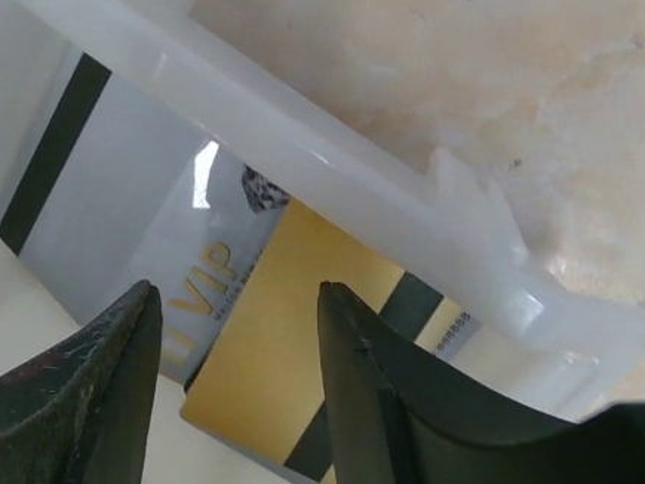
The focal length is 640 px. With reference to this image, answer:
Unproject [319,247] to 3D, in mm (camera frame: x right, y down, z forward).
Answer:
(-1, 1, 172)

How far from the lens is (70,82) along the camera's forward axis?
7.21 inches

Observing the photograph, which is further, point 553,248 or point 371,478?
point 553,248

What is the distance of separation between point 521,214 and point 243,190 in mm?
83

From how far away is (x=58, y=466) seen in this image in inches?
2.76

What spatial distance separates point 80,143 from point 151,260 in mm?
42

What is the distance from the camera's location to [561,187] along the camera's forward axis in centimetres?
19.4

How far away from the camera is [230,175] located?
0.597ft

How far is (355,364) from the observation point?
0.10 m

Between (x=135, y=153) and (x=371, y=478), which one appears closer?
(x=371, y=478)

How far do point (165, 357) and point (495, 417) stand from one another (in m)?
0.14

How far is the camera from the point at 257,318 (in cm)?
18.0

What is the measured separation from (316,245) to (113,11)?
0.09m

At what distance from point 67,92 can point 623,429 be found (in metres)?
0.18

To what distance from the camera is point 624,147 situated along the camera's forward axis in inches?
7.51

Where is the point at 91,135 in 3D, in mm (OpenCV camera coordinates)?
(-70, -32, 187)

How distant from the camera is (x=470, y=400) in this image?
0.08 metres

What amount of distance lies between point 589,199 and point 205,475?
0.14m

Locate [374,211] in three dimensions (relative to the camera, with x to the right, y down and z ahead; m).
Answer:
(0.008, -0.005, 0.108)

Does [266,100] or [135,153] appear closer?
[266,100]

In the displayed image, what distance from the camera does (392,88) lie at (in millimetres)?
193
